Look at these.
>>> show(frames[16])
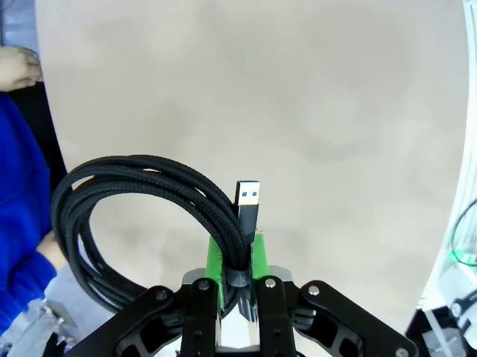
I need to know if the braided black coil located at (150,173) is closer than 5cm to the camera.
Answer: no
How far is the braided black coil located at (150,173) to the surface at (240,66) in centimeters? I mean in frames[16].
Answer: 21.5
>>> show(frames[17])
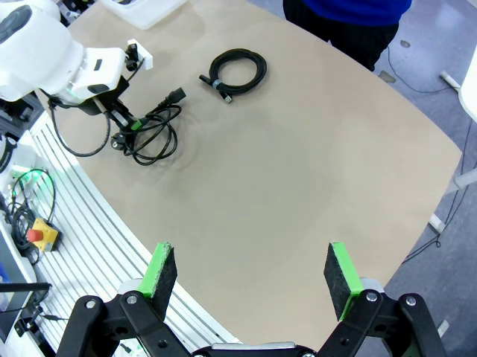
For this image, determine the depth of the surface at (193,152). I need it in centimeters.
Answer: 53.0
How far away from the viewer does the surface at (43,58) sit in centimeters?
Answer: 25.9
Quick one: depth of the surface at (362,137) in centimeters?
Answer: 49.6
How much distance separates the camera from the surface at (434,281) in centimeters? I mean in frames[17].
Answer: 114.9
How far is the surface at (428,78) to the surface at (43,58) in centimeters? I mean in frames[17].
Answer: 200.0
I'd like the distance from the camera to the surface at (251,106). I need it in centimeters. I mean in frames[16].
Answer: 30.3
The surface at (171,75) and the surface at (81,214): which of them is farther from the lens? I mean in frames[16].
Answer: surface at (171,75)
